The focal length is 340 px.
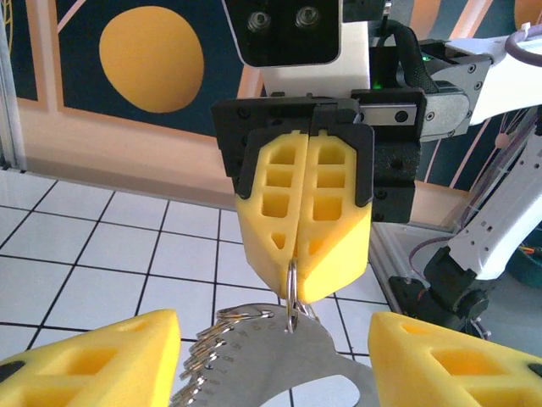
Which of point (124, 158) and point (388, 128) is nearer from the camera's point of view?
point (388, 128)

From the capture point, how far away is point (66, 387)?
0.059 metres

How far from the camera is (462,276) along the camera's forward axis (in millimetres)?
461

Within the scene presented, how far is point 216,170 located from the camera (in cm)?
71.8

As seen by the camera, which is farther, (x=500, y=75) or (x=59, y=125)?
(x=59, y=125)

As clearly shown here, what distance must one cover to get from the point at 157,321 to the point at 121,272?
1.464ft

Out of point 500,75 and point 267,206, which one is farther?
point 500,75

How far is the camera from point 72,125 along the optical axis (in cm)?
63.4

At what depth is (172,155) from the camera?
690mm

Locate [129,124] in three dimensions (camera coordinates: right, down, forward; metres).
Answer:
(-0.271, -0.157, 0.645)

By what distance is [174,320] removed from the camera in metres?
0.091

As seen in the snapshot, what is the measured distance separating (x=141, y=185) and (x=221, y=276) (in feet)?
1.040

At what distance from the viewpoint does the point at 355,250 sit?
0.393ft

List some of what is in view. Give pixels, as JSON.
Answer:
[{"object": "keys", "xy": [255, 360]}, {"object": "keyring", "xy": [290, 297]}]

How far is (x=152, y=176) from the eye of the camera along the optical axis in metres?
0.711

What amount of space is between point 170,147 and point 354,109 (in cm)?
59.3

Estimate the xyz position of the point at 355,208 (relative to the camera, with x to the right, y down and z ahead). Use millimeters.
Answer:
(30, 1, 118)

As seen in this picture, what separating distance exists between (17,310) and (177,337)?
0.418m
